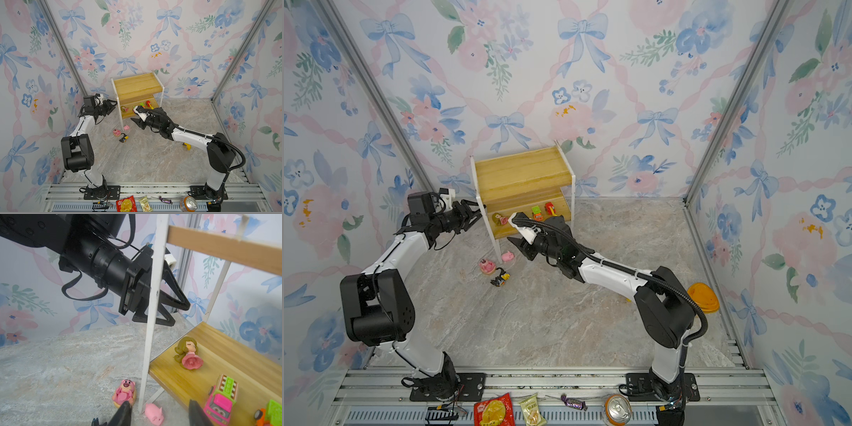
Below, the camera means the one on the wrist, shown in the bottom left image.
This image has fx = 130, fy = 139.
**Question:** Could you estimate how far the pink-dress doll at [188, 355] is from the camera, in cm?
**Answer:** 20.1 cm

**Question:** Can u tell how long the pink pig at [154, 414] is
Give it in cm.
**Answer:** 4.6 cm

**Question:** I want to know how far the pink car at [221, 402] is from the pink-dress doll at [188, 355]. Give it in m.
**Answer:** 0.070 m

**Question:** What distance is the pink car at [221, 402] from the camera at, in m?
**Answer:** 0.156 m

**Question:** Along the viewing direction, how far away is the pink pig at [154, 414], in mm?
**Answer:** 289 mm

